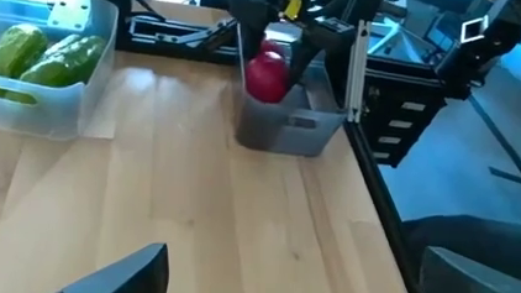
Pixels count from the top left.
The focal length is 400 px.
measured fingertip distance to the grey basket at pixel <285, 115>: 39 cm
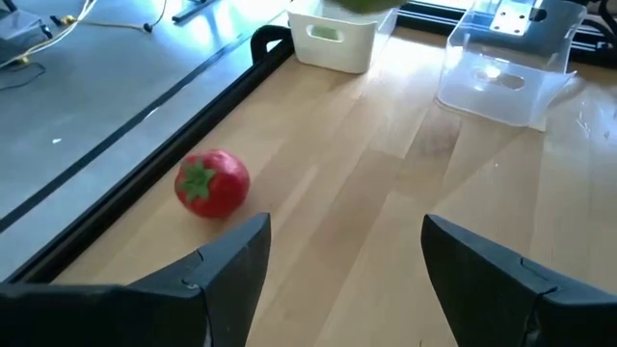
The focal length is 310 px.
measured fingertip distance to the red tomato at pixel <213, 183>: 21 cm
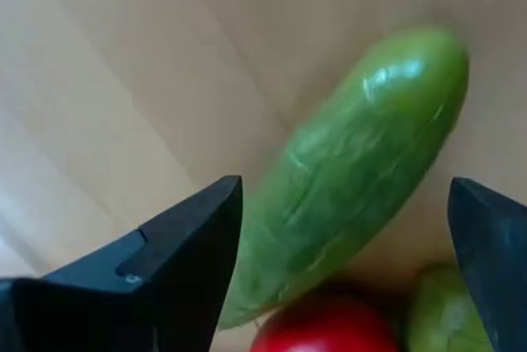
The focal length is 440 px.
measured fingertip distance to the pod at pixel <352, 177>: 2 cm
